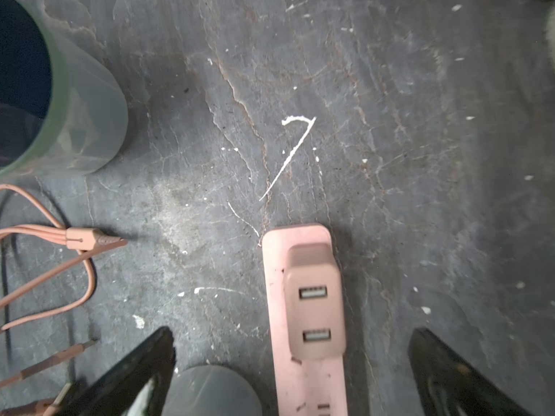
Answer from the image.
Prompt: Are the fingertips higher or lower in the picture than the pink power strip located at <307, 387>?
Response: The fingertips are higher in the picture.

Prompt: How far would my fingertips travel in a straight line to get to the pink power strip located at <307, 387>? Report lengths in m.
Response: The fingertips are 0.082 m from the pink power strip located at <307, 387>.

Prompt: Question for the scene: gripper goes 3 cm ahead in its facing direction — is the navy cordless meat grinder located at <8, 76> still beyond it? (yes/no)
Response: Yes

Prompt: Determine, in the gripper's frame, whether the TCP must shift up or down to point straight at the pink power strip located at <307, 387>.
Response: In gripper coordinates, the vertical direction toward the pink power strip located at <307, 387> is down.

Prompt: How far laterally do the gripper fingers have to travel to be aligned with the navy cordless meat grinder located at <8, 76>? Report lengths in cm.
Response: I'd say 12.6 cm left.

